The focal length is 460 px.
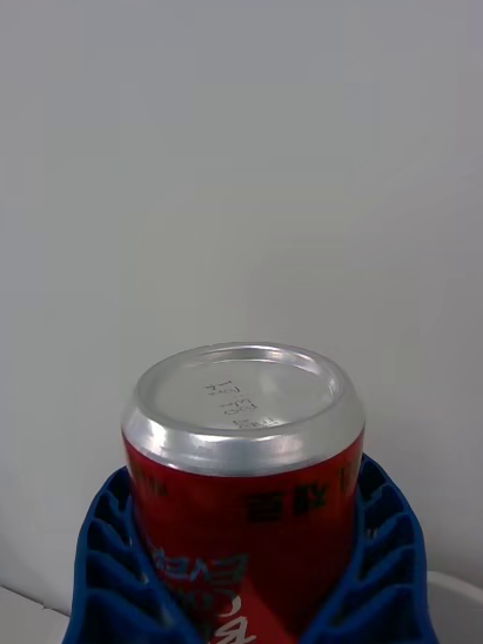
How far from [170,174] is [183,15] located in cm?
6.7

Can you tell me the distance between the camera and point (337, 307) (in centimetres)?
20.9

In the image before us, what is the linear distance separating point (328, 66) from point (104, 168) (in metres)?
0.121

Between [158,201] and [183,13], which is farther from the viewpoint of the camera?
[158,201]

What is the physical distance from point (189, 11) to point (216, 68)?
2.6cm

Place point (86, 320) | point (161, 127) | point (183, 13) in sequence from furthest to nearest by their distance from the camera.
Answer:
point (86, 320) → point (161, 127) → point (183, 13)

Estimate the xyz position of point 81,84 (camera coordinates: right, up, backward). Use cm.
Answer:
(-7.9, 11.7, -22.3)

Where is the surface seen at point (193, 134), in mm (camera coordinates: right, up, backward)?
(-22, 86, -208)

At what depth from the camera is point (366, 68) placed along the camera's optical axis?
0.562 feet

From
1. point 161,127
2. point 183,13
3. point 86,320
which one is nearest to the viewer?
point 183,13

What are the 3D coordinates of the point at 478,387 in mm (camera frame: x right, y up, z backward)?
(101, -28, -194)

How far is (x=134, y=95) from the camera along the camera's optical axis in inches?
8.41

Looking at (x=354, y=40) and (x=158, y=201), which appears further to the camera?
(x=158, y=201)

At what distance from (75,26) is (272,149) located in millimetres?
114

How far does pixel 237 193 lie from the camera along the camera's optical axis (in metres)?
0.210

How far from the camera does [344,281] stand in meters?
0.203

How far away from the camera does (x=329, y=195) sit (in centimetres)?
19.3

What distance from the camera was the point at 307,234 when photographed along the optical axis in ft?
0.666

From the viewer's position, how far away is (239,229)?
0.707 ft

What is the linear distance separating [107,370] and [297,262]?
5.56 inches

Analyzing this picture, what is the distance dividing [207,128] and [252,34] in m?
0.042

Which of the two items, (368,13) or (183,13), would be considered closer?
(368,13)

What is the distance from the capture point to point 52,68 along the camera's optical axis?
8.89 inches
